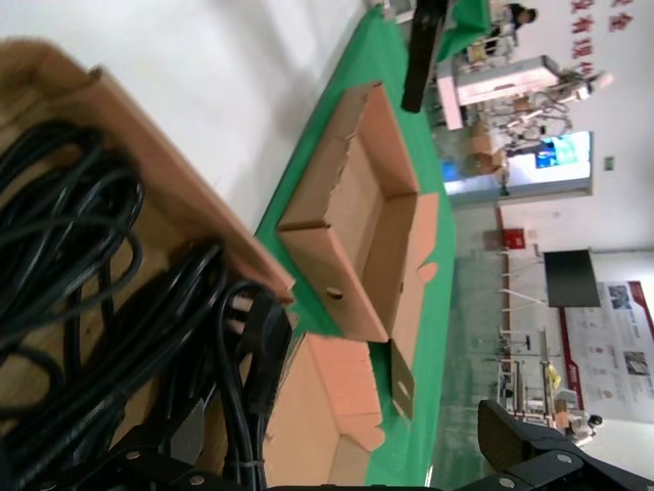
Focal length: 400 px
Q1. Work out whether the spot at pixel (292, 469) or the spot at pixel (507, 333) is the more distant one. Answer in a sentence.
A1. It would be the spot at pixel (507, 333).

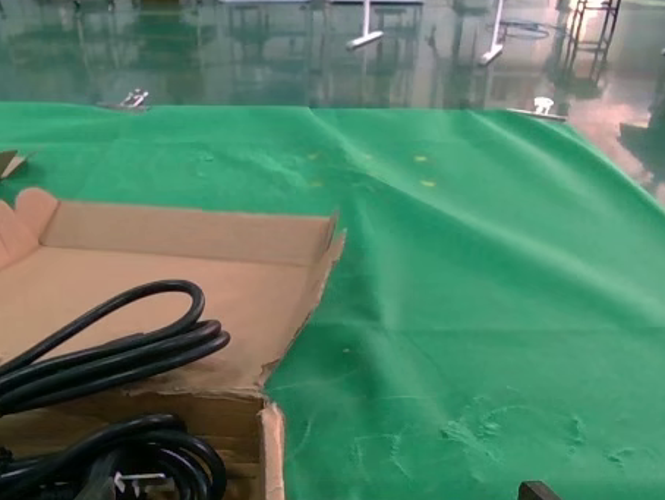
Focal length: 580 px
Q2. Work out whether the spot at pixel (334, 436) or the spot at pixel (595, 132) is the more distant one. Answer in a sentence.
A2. It would be the spot at pixel (595, 132).

